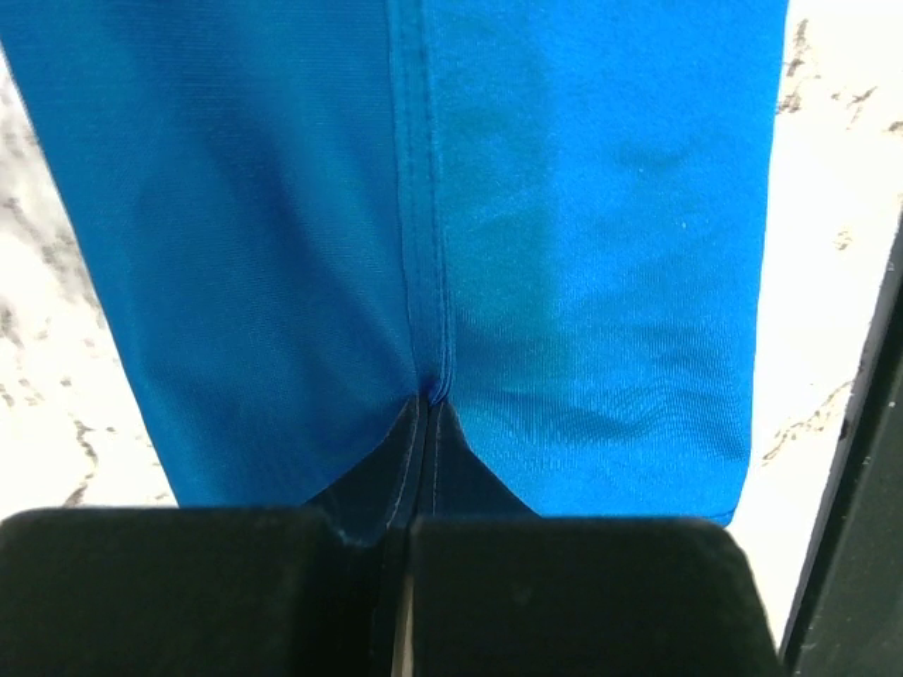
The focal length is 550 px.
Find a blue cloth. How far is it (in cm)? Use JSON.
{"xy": [346, 208], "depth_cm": 12.4}
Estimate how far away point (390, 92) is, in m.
0.12
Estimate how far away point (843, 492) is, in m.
0.21
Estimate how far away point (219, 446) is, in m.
0.14
